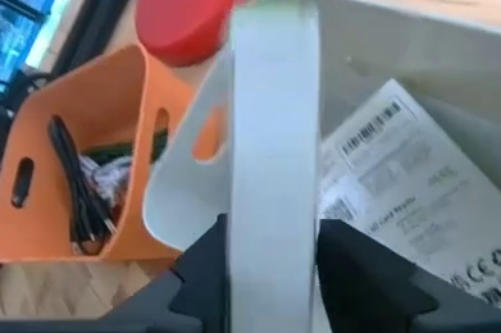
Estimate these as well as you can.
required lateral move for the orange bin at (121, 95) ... left
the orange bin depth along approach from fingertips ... 9.3 in
